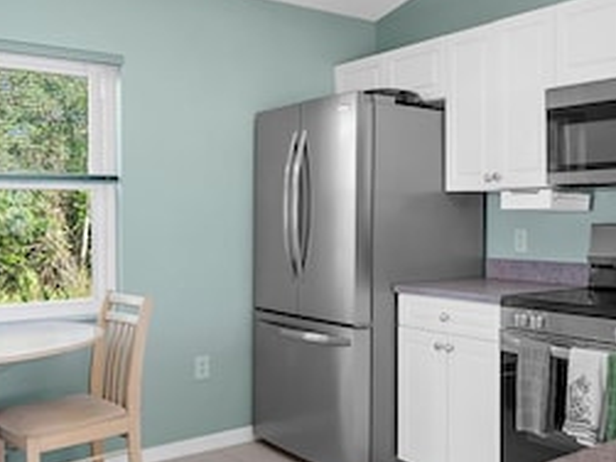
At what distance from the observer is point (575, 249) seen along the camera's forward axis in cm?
346

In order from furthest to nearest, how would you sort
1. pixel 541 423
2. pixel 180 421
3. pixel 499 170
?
pixel 180 421
pixel 499 170
pixel 541 423

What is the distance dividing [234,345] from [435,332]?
126cm

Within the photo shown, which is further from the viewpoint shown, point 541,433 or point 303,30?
point 303,30

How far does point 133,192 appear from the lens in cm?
390

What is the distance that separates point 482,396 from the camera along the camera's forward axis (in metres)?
3.16

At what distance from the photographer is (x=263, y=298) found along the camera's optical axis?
4158 mm

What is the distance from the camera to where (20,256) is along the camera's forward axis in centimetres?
380

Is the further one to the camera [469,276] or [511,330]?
[469,276]

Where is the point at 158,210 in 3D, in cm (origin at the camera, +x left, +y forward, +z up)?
(74, 398, 11)

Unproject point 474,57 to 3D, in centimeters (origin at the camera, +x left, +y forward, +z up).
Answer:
(-80, 352, 82)

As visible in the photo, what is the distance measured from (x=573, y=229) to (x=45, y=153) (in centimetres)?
254

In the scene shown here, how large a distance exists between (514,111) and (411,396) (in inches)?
55.2

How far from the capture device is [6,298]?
148 inches

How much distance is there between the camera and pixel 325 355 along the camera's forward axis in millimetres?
3685

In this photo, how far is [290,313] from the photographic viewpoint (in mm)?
3934

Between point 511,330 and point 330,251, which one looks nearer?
point 511,330

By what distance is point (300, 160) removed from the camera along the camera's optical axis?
12.5 feet

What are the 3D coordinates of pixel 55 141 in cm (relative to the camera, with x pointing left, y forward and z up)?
(119, 384, 44)

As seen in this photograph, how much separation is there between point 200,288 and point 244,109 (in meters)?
1.00

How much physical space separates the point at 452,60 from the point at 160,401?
226 cm

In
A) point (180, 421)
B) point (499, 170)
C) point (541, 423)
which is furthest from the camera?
point (180, 421)

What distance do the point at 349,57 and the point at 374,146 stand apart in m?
1.28
